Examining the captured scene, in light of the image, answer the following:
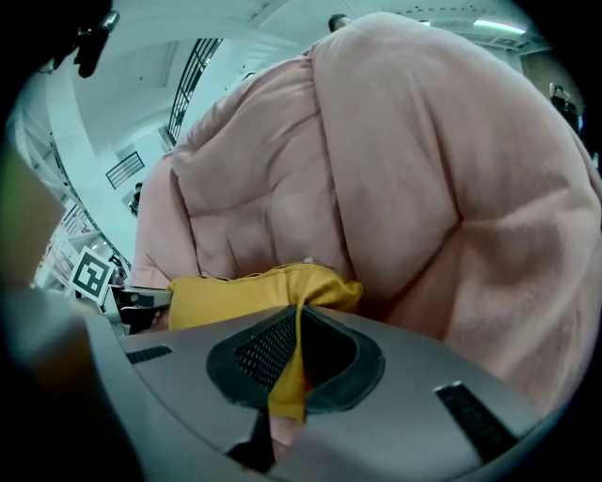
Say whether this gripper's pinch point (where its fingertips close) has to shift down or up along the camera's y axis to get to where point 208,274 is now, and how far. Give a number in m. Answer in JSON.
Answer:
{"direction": "down", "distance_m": 0.030}

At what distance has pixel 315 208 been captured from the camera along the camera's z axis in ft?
0.55

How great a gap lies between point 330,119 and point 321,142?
31mm

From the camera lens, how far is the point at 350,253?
5.89 inches

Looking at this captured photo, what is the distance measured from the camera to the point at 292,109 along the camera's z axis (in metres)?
0.15

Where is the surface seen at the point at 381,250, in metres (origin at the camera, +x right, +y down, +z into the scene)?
(0.071, 0.013, 0.117)

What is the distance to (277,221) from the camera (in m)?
0.20

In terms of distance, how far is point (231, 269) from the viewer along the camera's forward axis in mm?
262

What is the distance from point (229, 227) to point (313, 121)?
0.22m

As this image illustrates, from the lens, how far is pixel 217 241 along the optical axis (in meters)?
0.26

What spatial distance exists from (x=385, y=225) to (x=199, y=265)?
0.36 m

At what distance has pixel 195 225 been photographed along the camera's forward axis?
273 mm

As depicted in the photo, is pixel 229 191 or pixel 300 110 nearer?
pixel 300 110

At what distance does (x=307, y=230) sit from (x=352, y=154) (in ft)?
0.32

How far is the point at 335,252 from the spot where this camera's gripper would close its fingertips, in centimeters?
8.1

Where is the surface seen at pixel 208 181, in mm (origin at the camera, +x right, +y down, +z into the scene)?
(-167, -99, 216)

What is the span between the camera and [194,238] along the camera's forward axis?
294 mm

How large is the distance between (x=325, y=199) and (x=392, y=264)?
0.10m

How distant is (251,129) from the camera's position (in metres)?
0.16

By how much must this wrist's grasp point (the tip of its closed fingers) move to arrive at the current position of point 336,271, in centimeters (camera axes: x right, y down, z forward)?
(4.8, -1.1, 5.9)

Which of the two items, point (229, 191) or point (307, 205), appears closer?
point (307, 205)

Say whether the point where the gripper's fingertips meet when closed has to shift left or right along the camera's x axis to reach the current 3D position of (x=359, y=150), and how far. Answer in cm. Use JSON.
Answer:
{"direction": "right", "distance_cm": 6.1}

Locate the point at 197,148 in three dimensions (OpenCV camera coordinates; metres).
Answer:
(-0.197, -0.166, 0.203)

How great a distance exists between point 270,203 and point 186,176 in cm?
20.4
